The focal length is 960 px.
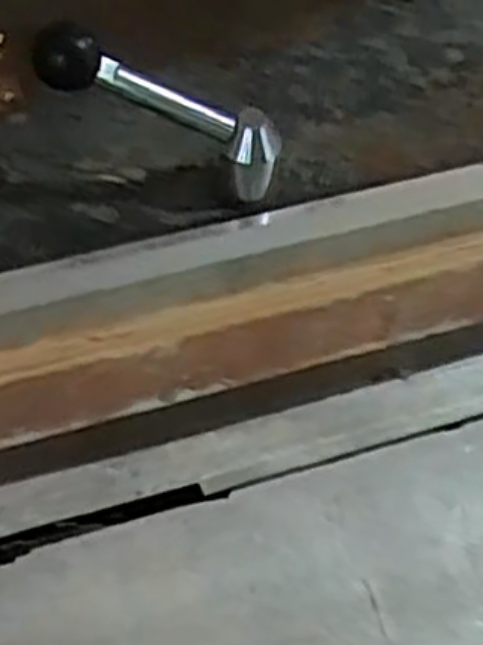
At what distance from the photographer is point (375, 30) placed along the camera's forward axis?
0.588m

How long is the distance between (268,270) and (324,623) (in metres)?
0.167

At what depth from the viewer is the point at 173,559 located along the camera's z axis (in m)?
0.456

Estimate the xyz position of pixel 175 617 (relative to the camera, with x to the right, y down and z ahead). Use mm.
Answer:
(-31, 137, 440)

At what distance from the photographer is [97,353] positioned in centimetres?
44.6

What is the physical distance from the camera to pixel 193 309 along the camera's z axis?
1.492 ft

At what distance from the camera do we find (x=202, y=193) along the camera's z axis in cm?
51.4

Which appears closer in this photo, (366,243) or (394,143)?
(366,243)

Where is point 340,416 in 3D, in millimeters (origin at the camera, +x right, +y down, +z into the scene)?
(52, 49, 502)

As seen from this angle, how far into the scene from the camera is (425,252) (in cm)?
47.7

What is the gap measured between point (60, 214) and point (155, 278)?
8.5 cm

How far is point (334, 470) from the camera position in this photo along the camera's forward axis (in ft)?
1.592

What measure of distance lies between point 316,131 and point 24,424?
0.227 m

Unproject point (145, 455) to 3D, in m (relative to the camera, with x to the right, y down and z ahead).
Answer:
(-0.049, 0.068, 0.485)

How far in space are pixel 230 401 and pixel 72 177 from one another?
0.147 m

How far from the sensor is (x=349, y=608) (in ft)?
1.459

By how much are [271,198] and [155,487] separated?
0.163m

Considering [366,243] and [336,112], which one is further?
[336,112]

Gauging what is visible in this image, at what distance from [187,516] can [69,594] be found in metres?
0.067

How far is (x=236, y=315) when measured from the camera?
1.509 feet

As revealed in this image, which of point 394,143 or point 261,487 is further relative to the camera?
point 394,143
